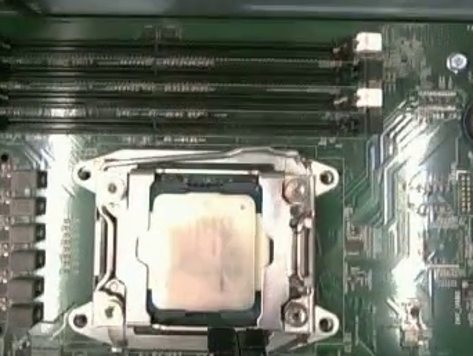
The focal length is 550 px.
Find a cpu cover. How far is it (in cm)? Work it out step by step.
Position in the image: (298, 244)
Endpoints: (199, 151), (202, 335)
Apparent size = √((202 − 199)² + (335 − 151)²) = 184 px
True size ≈ 6.8 cm
Depth = focal length × true size / apparent size = 550 × 6.8 / 184 = 20.3 cm
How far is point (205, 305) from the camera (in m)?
0.202
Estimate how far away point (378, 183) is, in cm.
21.3
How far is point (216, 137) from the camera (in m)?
0.213
